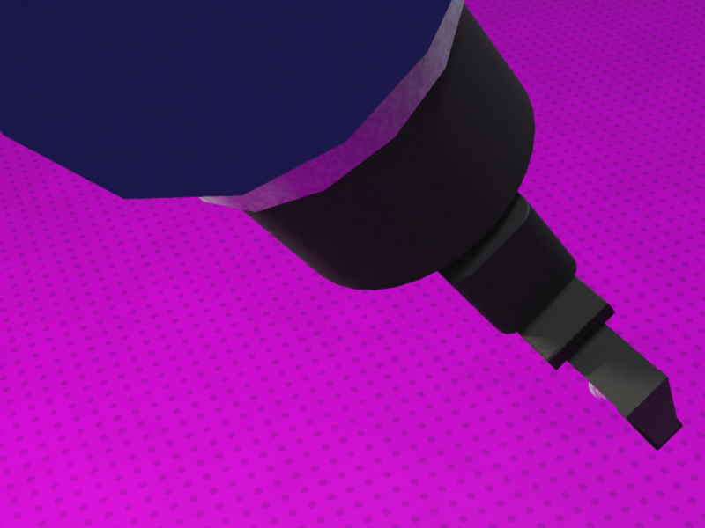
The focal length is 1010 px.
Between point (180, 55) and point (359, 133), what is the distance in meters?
0.053

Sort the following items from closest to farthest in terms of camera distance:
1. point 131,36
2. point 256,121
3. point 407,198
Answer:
point 131,36
point 256,121
point 407,198

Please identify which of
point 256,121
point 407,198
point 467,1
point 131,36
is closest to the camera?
point 131,36

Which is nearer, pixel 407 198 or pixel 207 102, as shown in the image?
pixel 207 102

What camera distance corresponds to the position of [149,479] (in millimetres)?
761

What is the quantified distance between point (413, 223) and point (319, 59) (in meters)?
0.061

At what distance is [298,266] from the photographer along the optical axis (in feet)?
3.116

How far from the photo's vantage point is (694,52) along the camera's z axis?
48.40 inches

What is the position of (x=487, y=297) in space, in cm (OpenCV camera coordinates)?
(3.1, 0.8, 23.3)

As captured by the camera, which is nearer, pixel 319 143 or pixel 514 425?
pixel 319 143

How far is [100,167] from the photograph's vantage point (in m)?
0.143

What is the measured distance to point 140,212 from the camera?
1.033m

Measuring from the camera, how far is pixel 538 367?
82.9 centimetres

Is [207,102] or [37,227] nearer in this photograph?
[207,102]

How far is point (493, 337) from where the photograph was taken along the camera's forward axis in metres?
0.859

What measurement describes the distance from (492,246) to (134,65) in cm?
10.9

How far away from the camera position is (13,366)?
0.865 metres

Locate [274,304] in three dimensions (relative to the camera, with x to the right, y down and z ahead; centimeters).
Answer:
(-7.0, 3.7, 90.8)

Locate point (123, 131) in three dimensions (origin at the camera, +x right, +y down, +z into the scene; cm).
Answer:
(-3.2, -1.9, 14.3)

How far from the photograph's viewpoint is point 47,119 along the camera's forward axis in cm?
13.4

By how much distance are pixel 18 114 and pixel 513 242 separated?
4.93 inches

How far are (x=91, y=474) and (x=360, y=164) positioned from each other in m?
0.629

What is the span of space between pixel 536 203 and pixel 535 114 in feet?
0.565
